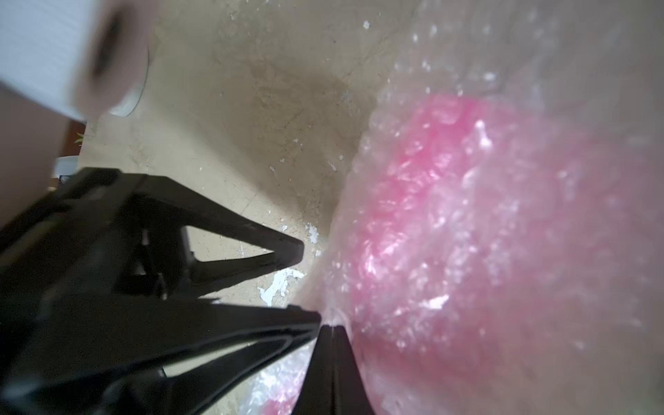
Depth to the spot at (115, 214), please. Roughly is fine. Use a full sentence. The range from the camera to the spot at (115, 214) is 0.09 metres.
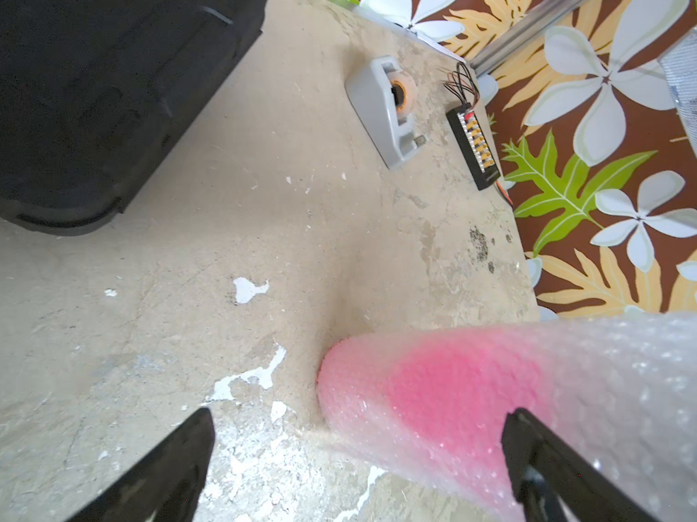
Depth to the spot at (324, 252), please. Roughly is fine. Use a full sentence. The range from the camera to the spot at (324, 252) is 0.32 metres.
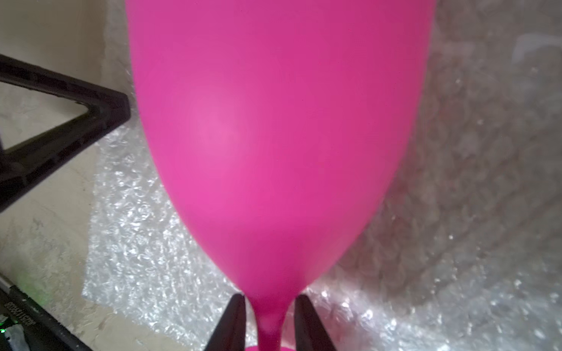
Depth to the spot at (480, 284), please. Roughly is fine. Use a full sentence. The range from the camera to the spot at (480, 284) is 0.11 metres.
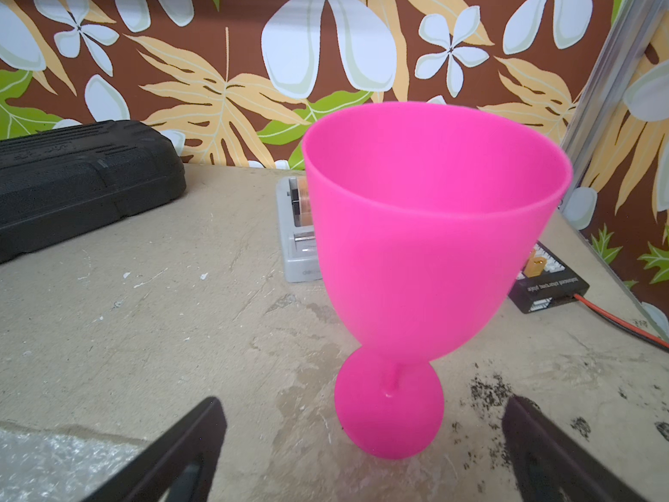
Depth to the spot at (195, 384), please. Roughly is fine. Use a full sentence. The range from the camera to the spot at (195, 384) is 0.21 metres.
